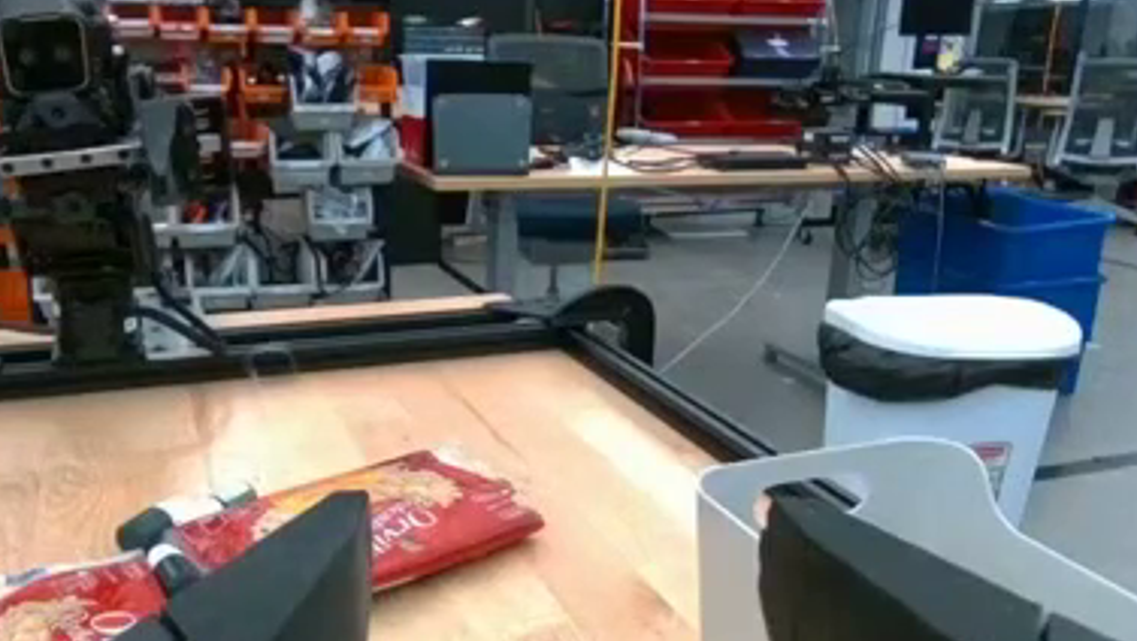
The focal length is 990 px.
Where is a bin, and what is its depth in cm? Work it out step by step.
Pixel: (941, 367)
Opposite edges: (821, 343), (1047, 419)
Apparent span = sqrt((1047 - 821)**2 + (419 - 343)**2) = 238 px
Real span ~ 41.3 cm
Depth = focal length * real span / apparent span = 990 * 41.3 / 238 = 171.8 cm
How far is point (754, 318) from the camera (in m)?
3.531
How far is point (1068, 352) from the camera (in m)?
1.645
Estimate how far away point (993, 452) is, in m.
1.715
